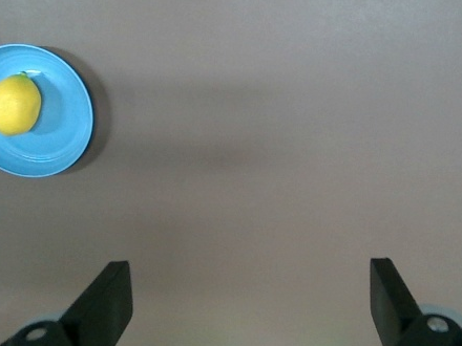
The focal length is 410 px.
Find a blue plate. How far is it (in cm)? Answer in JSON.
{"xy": [64, 127], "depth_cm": 60.6}
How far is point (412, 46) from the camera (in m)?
0.579
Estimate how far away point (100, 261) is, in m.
0.664
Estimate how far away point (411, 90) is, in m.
0.592
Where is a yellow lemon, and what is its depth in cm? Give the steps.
Position in the image: (13, 103)
Edges: (4, 79), (23, 133)
Size in pixels = √((23 − 4)² + (133 − 79)²) = 57 px
Real size ≈ 7.9 cm
Distance = focal length × real size / size in pixels = 410 × 7.9 / 57 = 56.8 cm
